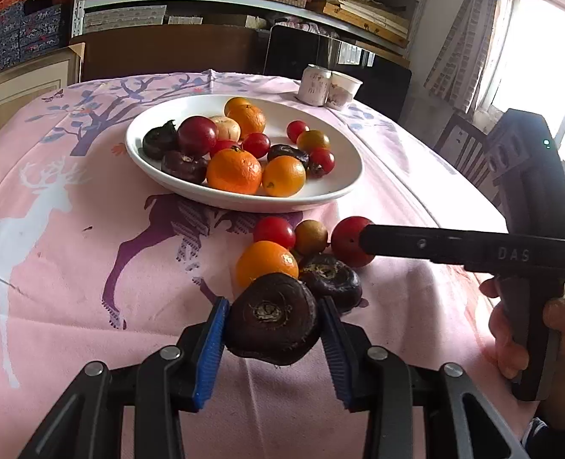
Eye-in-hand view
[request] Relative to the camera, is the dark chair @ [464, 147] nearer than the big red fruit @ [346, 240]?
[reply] no
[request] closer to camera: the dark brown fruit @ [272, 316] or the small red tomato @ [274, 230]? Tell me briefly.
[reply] The dark brown fruit is nearer.
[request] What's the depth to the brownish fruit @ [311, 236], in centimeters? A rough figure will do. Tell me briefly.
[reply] 19 cm from the camera.
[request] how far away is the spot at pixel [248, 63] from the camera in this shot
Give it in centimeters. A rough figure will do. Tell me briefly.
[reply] I'd estimate 108 cm.
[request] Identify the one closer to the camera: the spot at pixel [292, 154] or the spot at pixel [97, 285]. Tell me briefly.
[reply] It's the spot at pixel [97, 285].
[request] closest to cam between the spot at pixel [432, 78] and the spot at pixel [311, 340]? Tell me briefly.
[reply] It's the spot at pixel [311, 340].
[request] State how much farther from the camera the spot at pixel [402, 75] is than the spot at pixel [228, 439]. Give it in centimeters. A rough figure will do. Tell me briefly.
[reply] 122 cm behind.
